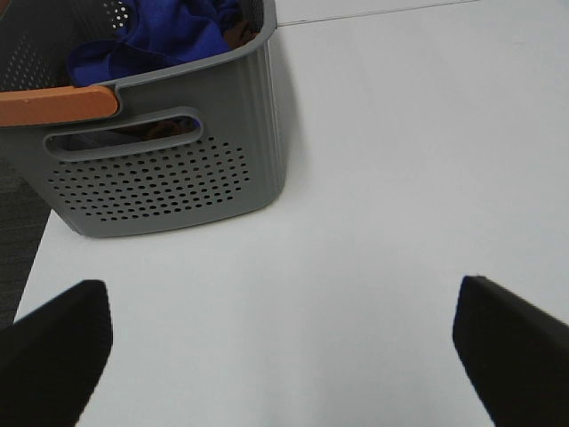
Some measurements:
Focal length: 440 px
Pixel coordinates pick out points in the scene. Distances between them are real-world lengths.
the point at (x=527, y=160) to the point at (x=516, y=92) straight line: 11.7 cm
more remote of the grey perforated basket near (x=169, y=178) and the royal-blue towel near (x=169, y=31): the royal-blue towel
spatial distance the point at (x=327, y=375) to the royal-blue towel near (x=169, y=31): 41.7 cm
